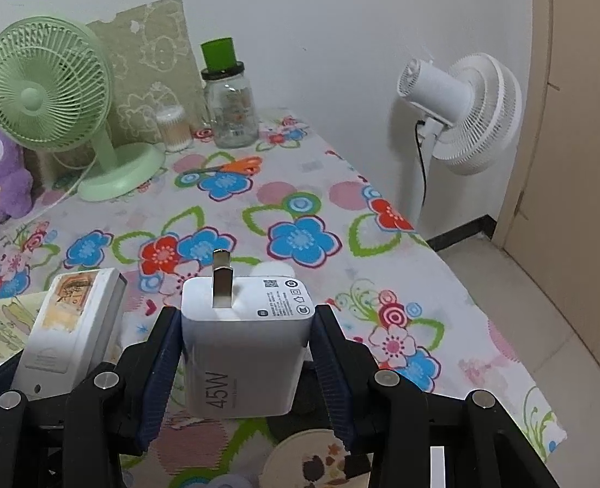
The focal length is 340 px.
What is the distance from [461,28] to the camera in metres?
0.692

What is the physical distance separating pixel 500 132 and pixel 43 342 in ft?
2.370

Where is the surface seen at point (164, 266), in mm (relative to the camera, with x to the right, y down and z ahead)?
(-153, 27, 358)

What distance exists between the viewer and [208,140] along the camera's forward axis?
1.927 feet

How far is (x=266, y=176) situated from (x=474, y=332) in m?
0.340

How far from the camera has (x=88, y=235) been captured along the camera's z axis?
0.411 metres

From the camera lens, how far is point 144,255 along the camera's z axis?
37.2 cm

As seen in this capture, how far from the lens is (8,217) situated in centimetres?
47.7

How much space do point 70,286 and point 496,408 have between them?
7.13 inches

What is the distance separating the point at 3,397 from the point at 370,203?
1.325ft

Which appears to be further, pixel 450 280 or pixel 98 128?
pixel 98 128

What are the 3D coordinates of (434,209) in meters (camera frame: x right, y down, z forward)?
(0.484, -0.119, 1.133)

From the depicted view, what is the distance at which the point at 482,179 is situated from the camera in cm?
111.7

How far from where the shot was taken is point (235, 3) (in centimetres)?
50.6

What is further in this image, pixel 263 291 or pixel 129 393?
pixel 263 291

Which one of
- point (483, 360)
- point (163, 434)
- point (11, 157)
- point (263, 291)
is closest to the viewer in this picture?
point (263, 291)

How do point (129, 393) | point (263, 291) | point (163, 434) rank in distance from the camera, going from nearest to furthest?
point (129, 393) → point (263, 291) → point (163, 434)

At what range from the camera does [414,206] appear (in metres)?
1.004

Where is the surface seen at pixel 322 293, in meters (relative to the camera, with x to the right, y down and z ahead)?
(0.022, 0.046, 0.317)

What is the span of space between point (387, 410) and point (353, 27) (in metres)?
0.750

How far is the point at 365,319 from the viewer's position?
29.1cm

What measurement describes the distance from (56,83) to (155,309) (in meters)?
0.314

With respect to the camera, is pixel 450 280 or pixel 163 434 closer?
pixel 163 434
